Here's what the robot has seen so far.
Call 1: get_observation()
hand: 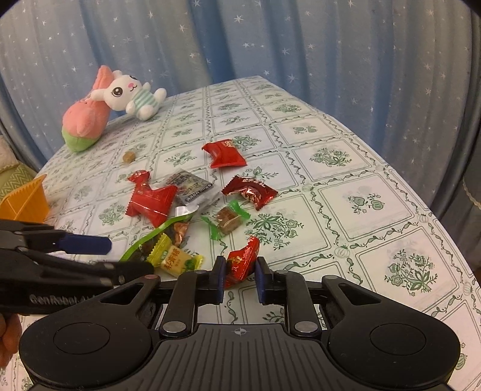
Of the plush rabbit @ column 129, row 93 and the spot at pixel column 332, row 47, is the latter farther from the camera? yes
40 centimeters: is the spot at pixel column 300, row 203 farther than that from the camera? no
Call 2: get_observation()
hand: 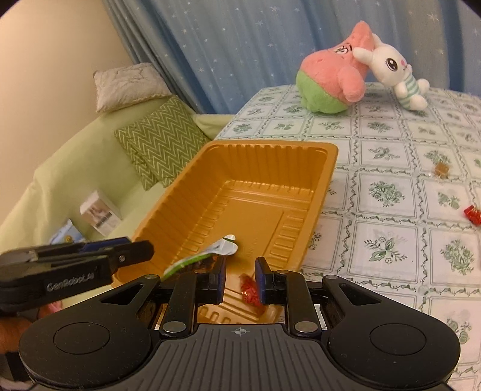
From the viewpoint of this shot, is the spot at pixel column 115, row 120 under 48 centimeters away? no
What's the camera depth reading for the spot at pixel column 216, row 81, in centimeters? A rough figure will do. 110
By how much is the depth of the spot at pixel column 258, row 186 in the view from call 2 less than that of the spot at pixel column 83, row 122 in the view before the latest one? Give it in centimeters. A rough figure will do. 6
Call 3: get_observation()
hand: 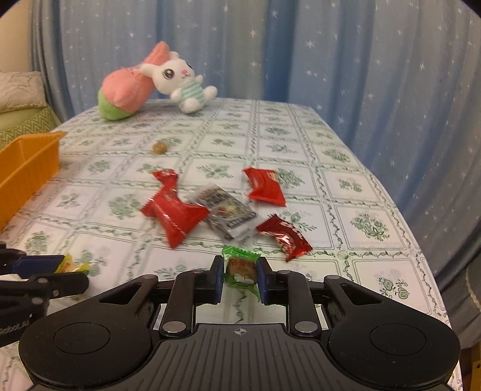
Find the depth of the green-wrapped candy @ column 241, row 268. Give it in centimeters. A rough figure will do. 14
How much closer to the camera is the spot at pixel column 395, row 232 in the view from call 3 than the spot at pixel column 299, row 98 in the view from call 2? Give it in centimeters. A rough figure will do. 30
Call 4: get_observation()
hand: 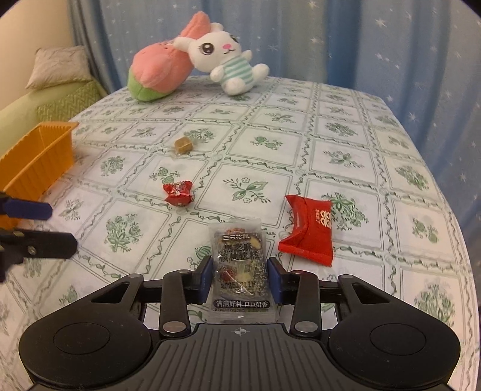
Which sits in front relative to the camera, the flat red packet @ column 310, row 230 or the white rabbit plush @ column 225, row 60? flat red packet
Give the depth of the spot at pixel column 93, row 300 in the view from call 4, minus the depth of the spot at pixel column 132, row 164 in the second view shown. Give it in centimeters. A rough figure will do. -108
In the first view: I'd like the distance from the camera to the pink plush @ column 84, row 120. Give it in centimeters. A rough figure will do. 42
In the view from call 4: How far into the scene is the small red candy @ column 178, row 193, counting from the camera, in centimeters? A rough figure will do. 21
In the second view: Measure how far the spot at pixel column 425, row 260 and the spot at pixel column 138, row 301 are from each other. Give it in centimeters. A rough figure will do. 27
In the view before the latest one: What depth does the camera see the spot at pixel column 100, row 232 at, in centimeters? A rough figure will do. 22
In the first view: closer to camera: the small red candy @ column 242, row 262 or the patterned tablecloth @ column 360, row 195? small red candy
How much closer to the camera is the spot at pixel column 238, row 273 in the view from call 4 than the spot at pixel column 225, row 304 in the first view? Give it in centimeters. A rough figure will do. 3
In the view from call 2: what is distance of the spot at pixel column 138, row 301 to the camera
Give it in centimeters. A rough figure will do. 7
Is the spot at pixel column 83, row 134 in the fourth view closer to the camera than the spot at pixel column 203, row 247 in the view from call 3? no
